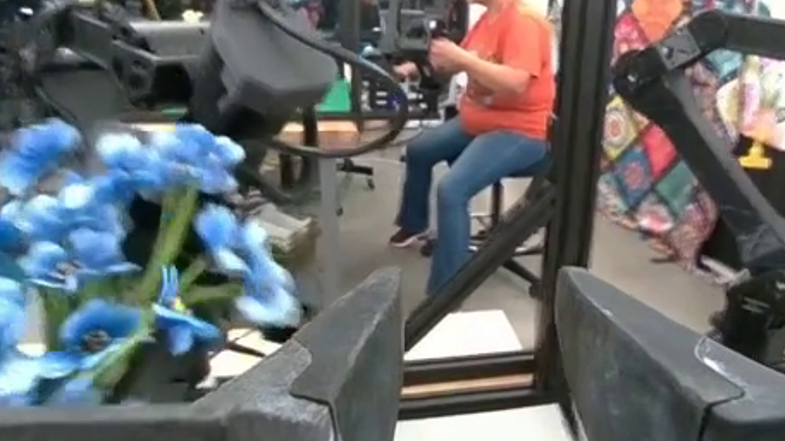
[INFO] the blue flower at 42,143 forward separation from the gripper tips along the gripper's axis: 11.2 cm
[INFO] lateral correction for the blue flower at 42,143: left
